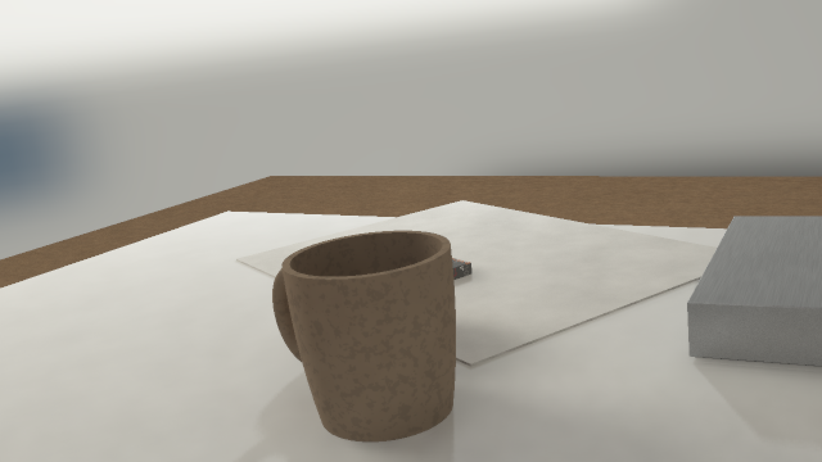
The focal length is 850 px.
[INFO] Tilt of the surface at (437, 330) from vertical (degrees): 4
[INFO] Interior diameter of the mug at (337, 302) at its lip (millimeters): 83
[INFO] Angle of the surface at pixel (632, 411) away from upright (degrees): 90
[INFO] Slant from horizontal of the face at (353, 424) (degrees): 80
